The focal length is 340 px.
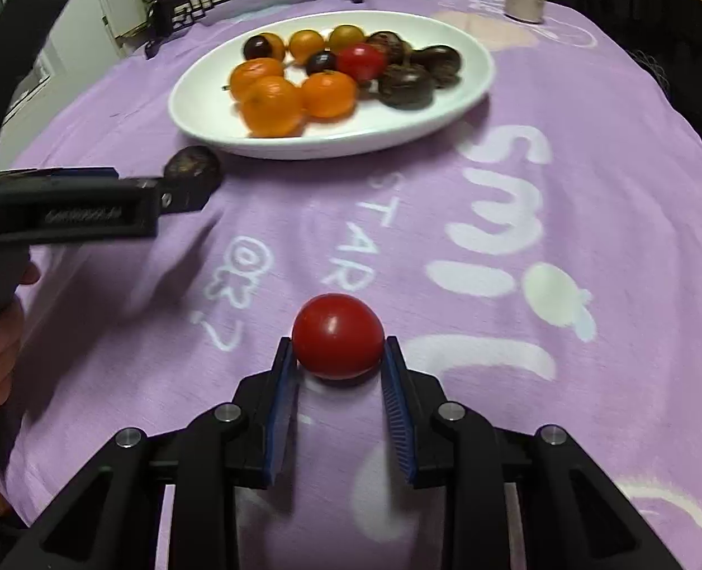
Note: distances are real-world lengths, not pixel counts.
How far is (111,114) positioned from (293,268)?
345mm

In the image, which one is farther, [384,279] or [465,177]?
[465,177]

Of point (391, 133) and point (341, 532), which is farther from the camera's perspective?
point (391, 133)

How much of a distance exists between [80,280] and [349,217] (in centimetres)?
17.5

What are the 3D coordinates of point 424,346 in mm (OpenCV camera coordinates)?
(29, 25, 134)

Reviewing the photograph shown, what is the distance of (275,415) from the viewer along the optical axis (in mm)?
81

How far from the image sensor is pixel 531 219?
0.527 feet

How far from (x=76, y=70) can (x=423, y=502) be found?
161.8cm

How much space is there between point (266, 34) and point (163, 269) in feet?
0.754

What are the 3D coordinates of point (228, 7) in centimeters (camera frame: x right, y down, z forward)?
(-22.2, -50.2, 44.4)

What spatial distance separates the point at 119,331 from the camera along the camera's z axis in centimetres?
15.0

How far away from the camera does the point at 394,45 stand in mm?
216

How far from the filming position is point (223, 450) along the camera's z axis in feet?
0.222

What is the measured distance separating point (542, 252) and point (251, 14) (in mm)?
624

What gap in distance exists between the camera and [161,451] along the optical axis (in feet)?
0.222

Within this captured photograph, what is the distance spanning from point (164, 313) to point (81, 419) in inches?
2.96

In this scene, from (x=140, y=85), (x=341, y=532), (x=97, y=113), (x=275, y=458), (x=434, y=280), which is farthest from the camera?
(x=140, y=85)

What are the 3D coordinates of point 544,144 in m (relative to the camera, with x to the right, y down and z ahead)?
(0.130, -0.091, 0.189)

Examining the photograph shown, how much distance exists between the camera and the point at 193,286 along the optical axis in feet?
0.530

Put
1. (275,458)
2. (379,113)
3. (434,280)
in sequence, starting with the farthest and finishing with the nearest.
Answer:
(379,113) → (434,280) → (275,458)

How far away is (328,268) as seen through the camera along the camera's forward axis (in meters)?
0.159

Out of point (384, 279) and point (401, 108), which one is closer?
point (384, 279)

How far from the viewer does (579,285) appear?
13.7 centimetres
